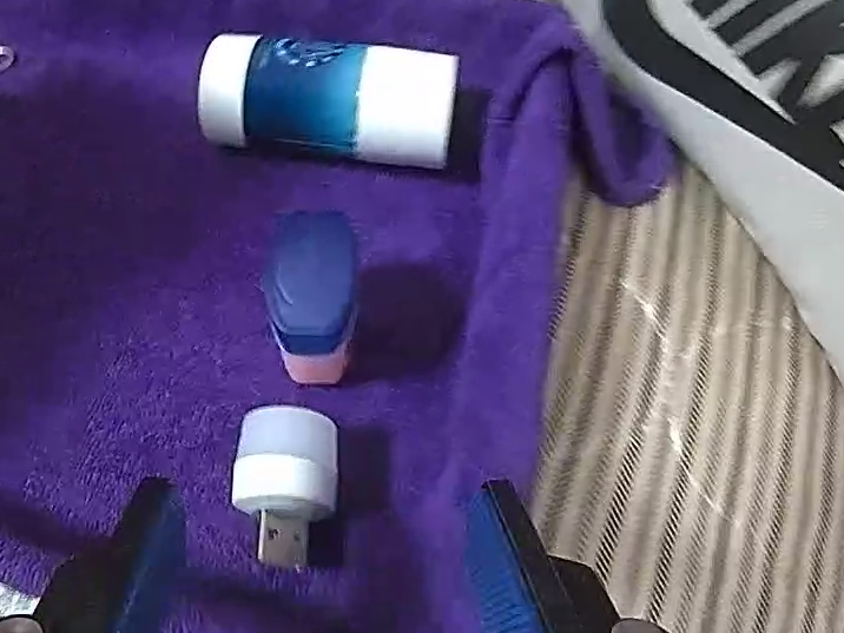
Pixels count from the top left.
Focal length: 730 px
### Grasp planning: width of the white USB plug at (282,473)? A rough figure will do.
Approx. 1 inch.

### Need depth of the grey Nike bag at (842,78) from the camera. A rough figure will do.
Approx. 5 inches.

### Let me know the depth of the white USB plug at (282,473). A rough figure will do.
Approx. 6 inches.

